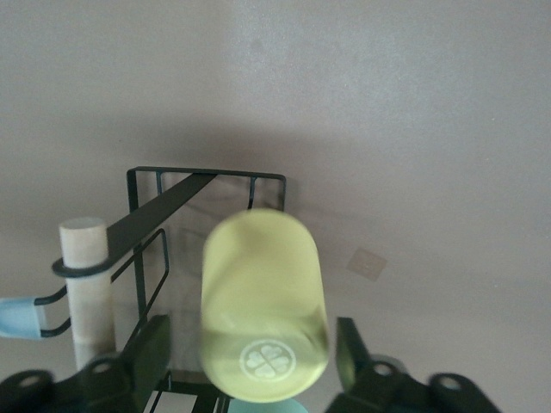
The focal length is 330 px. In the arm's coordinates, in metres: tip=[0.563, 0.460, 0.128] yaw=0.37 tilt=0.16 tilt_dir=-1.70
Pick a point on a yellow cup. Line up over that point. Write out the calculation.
Yellow cup: pixel (263, 313)
Going straight down, the gripper lands at: (255, 329)
Offset right in the picture ~ 0.006 m
Offset up in the picture ~ 0.017 m
Picture right, in the arm's axes = (cos(yaw), sin(yaw)) = (cos(0.37), sin(0.37)) = (0.932, 0.362)
Picture up, in the arm's axes = (-sin(yaw), cos(yaw)) = (-0.362, 0.932)
Move = offset right * picture right + offset up * picture up = 0.006 * (0.932, 0.362) + 0.017 * (-0.362, 0.932) = (-0.001, 0.018) m
New position = tip + move = (0.563, 0.460) + (-0.001, 0.018) = (0.562, 0.478) m
Length of the move = sqrt((-0.001)**2 + 0.018**2) = 0.018 m
Already lined up (within 0.02 m)? 0.018 < 0.02, so yes
